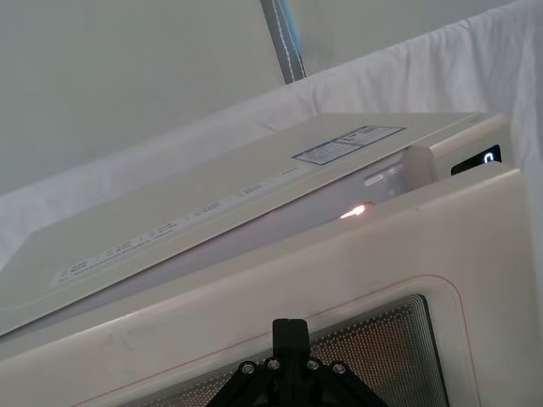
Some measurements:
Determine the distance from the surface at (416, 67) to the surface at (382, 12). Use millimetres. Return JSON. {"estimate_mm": 310}
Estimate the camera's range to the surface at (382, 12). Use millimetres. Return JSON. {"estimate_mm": 890}
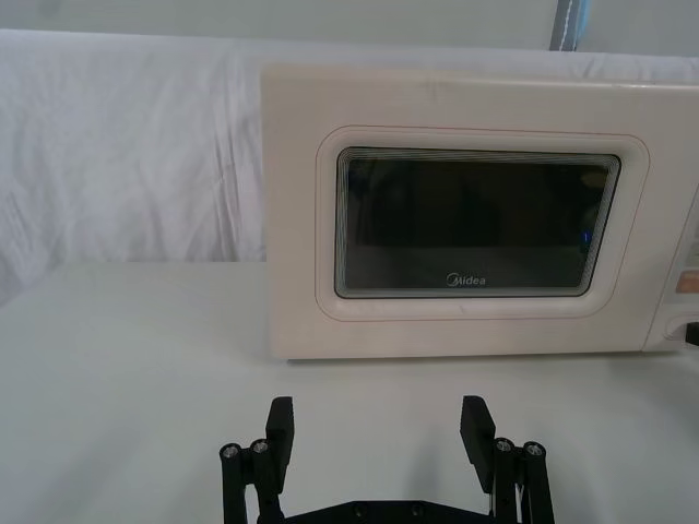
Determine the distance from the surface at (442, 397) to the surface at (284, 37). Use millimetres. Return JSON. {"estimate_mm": 747}
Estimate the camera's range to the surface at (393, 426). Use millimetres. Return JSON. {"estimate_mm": 334}
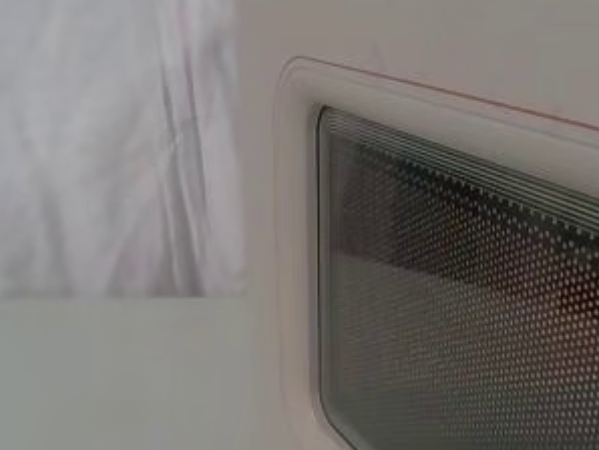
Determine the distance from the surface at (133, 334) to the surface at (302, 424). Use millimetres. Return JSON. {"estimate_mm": 273}
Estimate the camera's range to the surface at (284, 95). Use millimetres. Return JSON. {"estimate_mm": 299}
